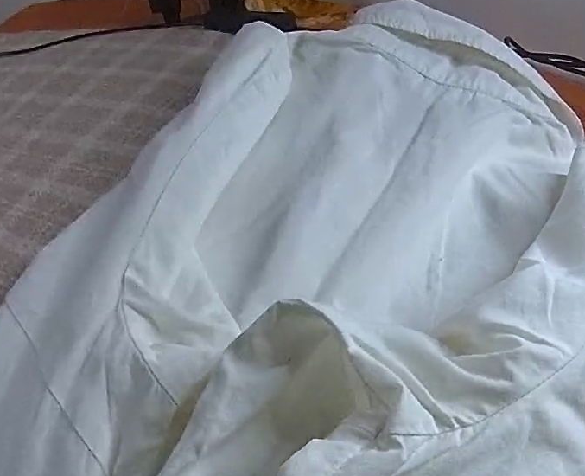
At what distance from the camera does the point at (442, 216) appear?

235 millimetres.

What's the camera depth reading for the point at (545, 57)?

311 millimetres.

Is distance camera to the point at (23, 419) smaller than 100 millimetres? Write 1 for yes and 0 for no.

0

